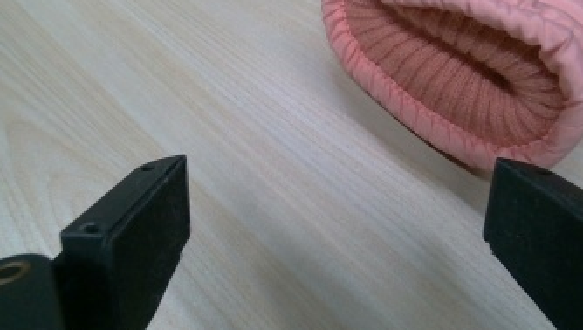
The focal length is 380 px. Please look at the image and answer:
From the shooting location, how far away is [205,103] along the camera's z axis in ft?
0.508

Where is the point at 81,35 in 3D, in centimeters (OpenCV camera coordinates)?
(-10.0, -6.2, 17.9)

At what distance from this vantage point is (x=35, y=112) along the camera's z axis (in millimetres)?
163

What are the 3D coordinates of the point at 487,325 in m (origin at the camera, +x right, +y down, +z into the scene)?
(0.057, 0.047, 0.111)

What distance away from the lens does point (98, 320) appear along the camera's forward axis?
0.213ft

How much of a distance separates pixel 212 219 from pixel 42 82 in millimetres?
106

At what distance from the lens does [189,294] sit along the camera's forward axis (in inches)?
4.92

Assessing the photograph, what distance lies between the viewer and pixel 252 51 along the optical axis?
0.163 metres

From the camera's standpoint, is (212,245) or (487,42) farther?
(212,245)

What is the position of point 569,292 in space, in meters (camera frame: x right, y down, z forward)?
(0.049, 0.023, 0.067)

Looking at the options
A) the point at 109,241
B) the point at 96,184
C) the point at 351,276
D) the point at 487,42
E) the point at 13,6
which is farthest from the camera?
the point at 13,6

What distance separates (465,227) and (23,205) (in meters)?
0.159

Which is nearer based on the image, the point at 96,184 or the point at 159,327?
the point at 159,327

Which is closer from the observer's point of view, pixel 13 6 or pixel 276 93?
pixel 276 93

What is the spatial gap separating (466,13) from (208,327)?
0.382 ft

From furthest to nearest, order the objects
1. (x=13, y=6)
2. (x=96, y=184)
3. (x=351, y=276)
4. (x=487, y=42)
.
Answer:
(x=13, y=6) > (x=96, y=184) > (x=351, y=276) > (x=487, y=42)

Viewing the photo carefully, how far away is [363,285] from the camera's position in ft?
0.394

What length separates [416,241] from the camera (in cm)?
12.3

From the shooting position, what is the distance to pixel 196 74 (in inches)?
6.37

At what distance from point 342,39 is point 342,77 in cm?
1.7

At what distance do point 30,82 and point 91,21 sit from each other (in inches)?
1.59

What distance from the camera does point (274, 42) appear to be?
6.45 inches

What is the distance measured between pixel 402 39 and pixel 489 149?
0.149 ft
